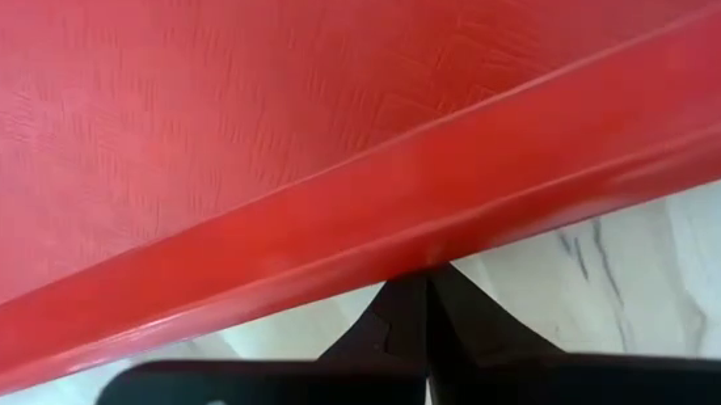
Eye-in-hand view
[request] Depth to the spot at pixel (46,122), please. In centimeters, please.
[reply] Looks like 11.3 centimeters.
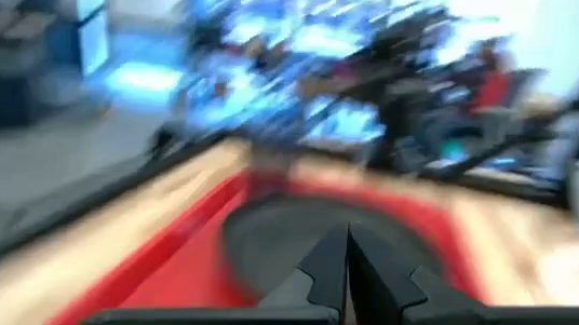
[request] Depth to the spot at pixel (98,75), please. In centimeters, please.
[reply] Looks like 346.5 centimeters.
